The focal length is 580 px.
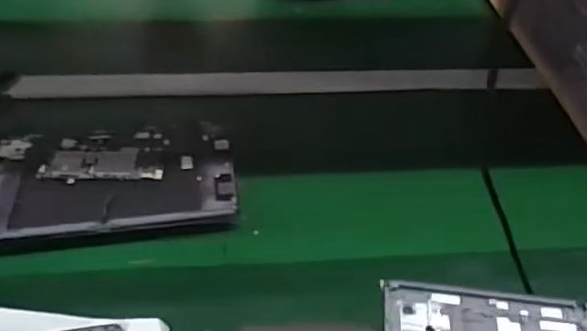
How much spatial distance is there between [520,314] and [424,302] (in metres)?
0.06

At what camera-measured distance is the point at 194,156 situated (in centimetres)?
63.5

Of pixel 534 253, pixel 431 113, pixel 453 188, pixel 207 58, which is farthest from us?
pixel 207 58

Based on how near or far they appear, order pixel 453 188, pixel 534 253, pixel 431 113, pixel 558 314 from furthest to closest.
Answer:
pixel 431 113 > pixel 534 253 > pixel 453 188 > pixel 558 314

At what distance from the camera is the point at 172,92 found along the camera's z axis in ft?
2.58

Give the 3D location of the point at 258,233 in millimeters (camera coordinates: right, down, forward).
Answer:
(-34, 68, 574)

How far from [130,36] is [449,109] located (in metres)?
0.69

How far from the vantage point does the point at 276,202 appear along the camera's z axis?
575mm

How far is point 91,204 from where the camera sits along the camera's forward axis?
0.58m

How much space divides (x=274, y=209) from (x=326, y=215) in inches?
2.02

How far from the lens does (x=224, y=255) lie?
57.6cm

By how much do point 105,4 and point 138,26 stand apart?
0.07 meters

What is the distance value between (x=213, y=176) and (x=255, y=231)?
0.08 meters

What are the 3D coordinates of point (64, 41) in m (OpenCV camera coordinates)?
(-0.421, -0.229, 1.104)

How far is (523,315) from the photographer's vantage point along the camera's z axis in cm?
36.1

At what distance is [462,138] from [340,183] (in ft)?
0.83

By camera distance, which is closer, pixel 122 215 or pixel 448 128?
pixel 122 215

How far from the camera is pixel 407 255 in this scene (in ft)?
1.80

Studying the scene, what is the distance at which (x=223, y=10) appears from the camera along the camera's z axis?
117.2cm

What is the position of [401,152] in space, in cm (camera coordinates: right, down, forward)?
(14.3, -1.7, 76.1)

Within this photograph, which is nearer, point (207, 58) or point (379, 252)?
point (379, 252)

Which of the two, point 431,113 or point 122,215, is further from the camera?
point 431,113

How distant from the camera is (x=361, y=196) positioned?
1.853ft
